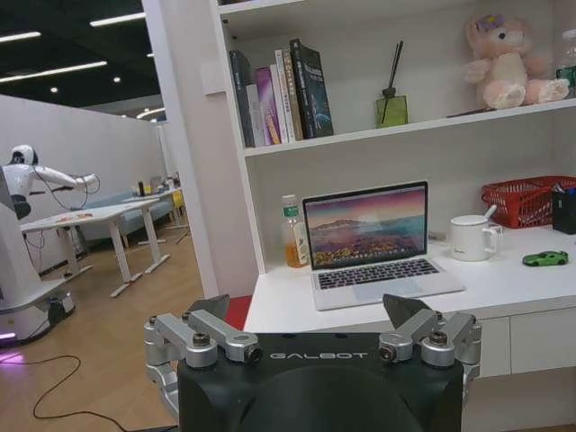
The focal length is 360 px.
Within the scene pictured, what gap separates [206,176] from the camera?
0.155 m

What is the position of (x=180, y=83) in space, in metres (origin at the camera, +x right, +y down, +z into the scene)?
(-0.044, -0.057, 0.146)

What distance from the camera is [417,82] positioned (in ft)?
0.464

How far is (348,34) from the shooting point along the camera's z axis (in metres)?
0.139

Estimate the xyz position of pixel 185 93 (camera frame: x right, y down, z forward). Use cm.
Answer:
(-4.2, -5.3, 14.7)

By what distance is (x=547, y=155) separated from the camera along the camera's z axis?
0.146 m

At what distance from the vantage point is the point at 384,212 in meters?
0.148

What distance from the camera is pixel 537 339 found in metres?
0.093

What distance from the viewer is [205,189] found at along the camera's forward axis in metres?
0.156

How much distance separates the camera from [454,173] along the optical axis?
0.153 meters

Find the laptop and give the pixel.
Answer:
[378, 239]
